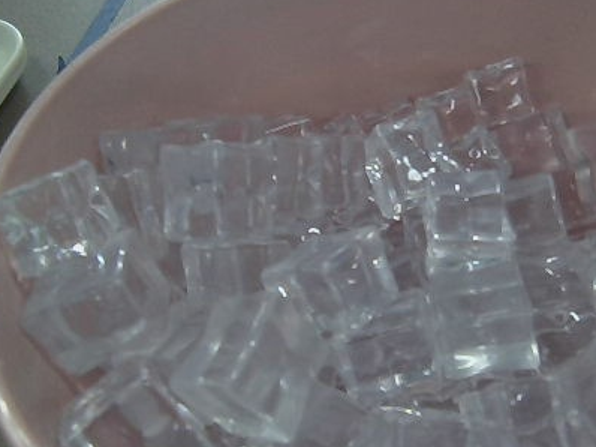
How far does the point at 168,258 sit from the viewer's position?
19.0 centimetres

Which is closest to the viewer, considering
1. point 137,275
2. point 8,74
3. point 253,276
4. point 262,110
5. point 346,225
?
point 137,275

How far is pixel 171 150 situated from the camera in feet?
0.644

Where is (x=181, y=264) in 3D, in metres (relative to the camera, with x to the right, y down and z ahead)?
(-0.031, 0.011, 0.191)

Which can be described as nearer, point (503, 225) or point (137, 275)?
point (137, 275)

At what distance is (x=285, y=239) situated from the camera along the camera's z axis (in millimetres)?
202

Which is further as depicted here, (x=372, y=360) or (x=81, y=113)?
(x=81, y=113)

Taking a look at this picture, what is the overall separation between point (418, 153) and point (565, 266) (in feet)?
0.179

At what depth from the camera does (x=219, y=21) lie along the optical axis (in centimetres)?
22.2

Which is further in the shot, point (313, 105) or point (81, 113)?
point (313, 105)

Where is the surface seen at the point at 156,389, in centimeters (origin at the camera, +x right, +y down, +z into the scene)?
(-2.9, 3.4, 14.4)

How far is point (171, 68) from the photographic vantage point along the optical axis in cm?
21.8

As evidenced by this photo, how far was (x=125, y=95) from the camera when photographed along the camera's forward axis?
21.0cm

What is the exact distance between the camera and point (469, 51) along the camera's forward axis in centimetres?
23.0

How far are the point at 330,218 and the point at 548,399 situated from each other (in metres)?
0.083

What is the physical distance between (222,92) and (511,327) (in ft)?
0.389

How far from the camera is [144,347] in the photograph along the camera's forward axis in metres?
0.158

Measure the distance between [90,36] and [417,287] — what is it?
261mm

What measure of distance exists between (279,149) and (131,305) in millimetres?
69

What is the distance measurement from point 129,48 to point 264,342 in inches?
3.94

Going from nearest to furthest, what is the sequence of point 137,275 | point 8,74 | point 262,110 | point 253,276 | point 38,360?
1. point 38,360
2. point 137,275
3. point 253,276
4. point 262,110
5. point 8,74

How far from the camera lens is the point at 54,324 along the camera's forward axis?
0.151 m

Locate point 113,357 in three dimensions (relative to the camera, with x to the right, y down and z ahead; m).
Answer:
(-0.041, 0.030, 0.157)
